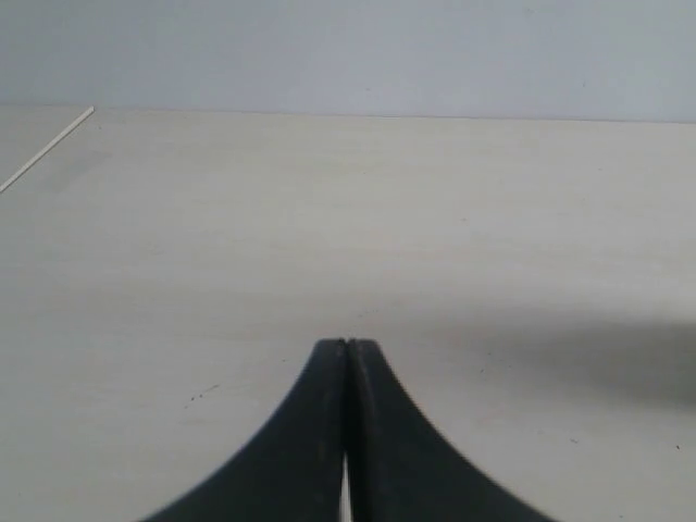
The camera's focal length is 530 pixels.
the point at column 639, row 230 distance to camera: 462 mm
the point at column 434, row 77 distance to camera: 631 mm
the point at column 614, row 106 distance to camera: 635 mm
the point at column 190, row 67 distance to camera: 645 mm
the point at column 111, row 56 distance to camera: 644 mm
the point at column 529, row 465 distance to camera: 286 mm
